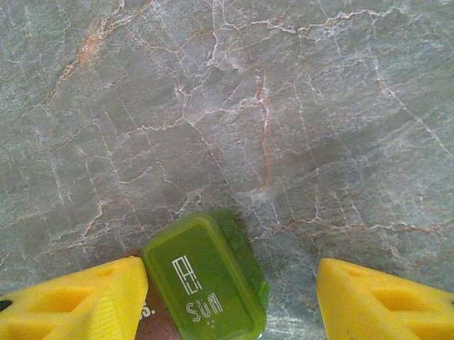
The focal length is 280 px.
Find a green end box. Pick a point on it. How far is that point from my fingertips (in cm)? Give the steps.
Where the fingertips would meet: pixel (230, 271), depth ≈ 9.3 cm
Green end box: pixel (202, 267), depth ≈ 9.5 cm
Forward = object depth − fingertip depth = 9.5 − 9.3 = 0.2 cm
Right of the fingertips ≈ -1.0 cm
Down from the fingertips ≈ -0.1 cm
Total distance = √(forward² + right² + down²) = √(0.2² + (-1.0)² + (-0.1)²) = 1.0 cm
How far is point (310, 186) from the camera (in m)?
0.10
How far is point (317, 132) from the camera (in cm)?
9.5
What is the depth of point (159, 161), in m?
0.12
